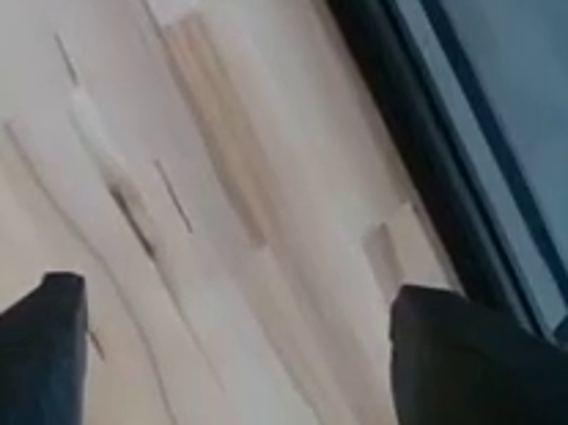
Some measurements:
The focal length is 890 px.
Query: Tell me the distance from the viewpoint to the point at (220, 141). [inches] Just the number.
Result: 13.4
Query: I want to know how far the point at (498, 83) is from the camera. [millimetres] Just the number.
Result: 2141
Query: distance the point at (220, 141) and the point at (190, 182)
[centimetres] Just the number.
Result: 2.4
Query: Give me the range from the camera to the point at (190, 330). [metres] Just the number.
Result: 0.315
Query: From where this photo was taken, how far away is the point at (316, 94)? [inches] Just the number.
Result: 15.1
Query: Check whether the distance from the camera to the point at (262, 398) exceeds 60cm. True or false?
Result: False.
